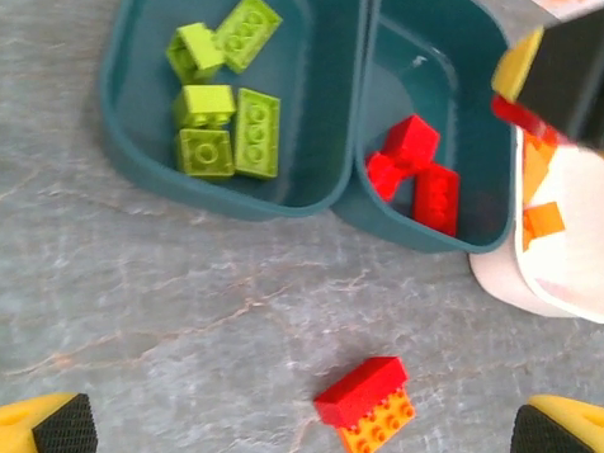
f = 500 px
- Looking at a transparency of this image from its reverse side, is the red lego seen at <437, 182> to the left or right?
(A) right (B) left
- (B) left
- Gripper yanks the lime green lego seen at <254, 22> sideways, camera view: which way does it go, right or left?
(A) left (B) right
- (B) right
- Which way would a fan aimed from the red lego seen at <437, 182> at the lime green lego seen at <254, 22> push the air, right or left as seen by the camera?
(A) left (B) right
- (A) left
